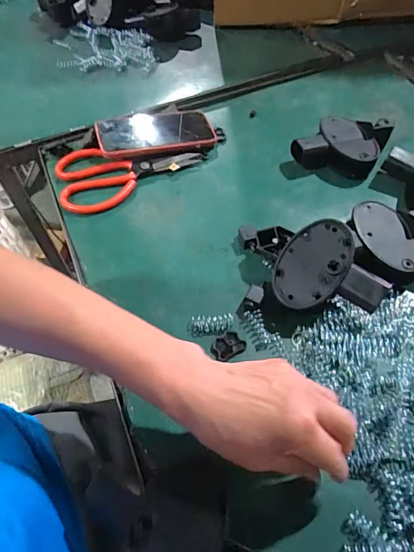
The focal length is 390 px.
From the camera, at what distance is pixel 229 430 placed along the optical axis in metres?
0.251

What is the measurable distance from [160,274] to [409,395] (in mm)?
272

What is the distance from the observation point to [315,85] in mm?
622

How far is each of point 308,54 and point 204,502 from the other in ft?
2.367

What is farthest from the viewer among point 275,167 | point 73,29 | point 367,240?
point 73,29

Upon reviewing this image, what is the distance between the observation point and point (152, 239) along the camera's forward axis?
0.461m

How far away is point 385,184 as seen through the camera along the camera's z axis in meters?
0.502

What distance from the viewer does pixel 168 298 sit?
16.03 inches

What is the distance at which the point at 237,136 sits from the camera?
56.9 cm

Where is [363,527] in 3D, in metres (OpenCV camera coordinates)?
(0.120, 0.193, 0.295)

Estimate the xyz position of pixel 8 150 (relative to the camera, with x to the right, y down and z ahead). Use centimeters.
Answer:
(-28.4, -18.1, 55.3)

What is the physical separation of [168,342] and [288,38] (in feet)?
2.210

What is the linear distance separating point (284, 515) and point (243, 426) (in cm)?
11.7

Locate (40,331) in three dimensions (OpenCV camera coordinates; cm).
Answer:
(-11.7, 3.9, 27.1)

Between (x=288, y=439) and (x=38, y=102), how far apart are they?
0.649 m

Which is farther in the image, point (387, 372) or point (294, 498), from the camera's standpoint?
point (387, 372)

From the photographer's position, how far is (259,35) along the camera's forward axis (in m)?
0.725

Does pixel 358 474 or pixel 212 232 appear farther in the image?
pixel 212 232

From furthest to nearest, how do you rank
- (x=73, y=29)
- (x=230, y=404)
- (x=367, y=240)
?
(x=73, y=29) → (x=367, y=240) → (x=230, y=404)

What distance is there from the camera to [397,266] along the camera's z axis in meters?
0.408

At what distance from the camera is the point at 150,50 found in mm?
690

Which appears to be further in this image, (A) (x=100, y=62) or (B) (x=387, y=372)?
(A) (x=100, y=62)

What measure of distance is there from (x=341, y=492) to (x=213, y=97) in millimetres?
552
